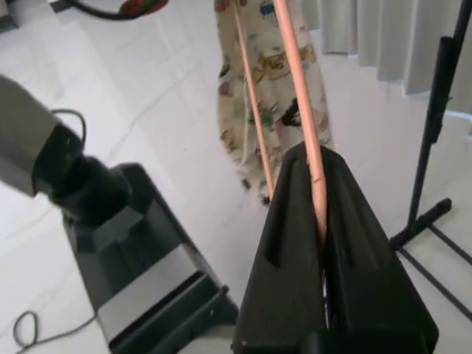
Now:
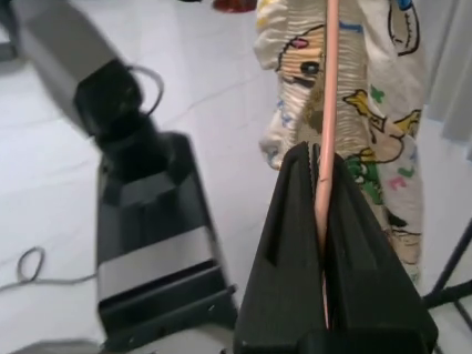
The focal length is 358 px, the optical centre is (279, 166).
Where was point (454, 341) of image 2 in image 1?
[438, 260]
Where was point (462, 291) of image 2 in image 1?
[433, 215]
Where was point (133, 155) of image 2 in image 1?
[93, 200]
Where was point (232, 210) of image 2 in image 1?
[205, 211]
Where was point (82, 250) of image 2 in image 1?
[73, 297]
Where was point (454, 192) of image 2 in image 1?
[403, 128]
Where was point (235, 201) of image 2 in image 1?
[206, 202]
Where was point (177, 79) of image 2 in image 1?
[110, 100]
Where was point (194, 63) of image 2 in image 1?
[121, 79]
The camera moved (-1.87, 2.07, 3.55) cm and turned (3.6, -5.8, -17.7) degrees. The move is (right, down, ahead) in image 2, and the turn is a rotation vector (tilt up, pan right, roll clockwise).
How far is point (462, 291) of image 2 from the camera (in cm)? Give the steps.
Match in image 1: (433, 215)
Lens distortion: small
Corrected for the turn = (433, 215) rotated by (-3.6, 5.8, 17.7) degrees = (453, 294)
Shift in x = 453 - 462 = -9 px, too small to triangulate
Estimated depth ≈ 112.6 cm
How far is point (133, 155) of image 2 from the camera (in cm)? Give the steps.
Match in image 1: (93, 200)
Lens distortion: small
Corrected for the turn = (93, 200) rotated by (-3.6, 5.8, 17.7) degrees = (131, 170)
Shift in y = 170 - 155 = 15 px
Pixels from centre = 170 - 166 = 4 px
Depth = (focal length × move down - pixels from centre × move ahead) / shift = (358 × 2.07 - 4 × 3.55) / 15 = (741.06 - 14.2) / 15 = 726.86 / 15 = 48.5 cm
